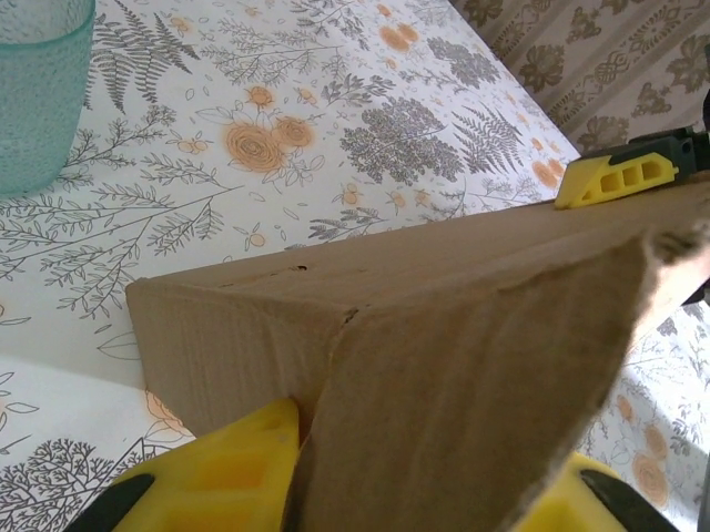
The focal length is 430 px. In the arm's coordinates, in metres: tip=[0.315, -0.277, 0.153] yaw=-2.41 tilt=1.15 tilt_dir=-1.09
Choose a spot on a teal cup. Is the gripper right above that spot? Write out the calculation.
Teal cup: pixel (33, 90)
Where the gripper would land: (367, 424)
Offset right in the picture ≈ -0.111 m
Offset up in the picture ≈ 0.119 m
Picture right, in the arm's axes = (cos(yaw), sin(yaw)) = (cos(-2.41), sin(-2.41)) = (-0.744, -0.668)
Picture up, in the arm's axes = (-sin(yaw), cos(yaw)) = (0.668, -0.744)
Move = offset right × picture right + offset up × picture up = -0.111 × (-0.744, -0.668) + 0.119 × (0.668, -0.744) = (0.162, -0.014) m
New position = tip + move = (0.315, -0.277) + (0.162, -0.014) = (0.477, -0.291) m
Distance to move = √(0.162² + (-0.014)²) = 0.163 m
Lined up (within 0.02 m)? 0.163 ≥ 0.02, so no
